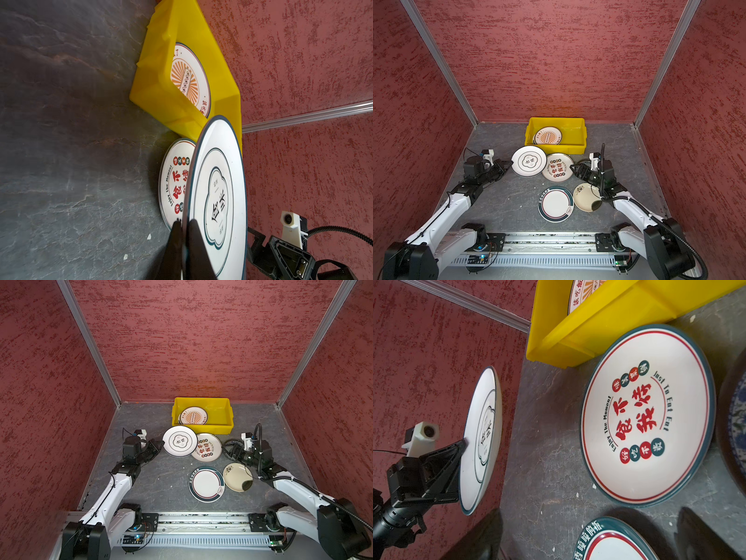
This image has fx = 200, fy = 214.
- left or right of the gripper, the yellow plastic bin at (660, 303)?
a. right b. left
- a. right
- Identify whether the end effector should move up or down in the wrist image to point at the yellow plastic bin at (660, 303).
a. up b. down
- a. up
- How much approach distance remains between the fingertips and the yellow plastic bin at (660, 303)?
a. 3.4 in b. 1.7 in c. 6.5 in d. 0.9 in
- c. 6.5 in
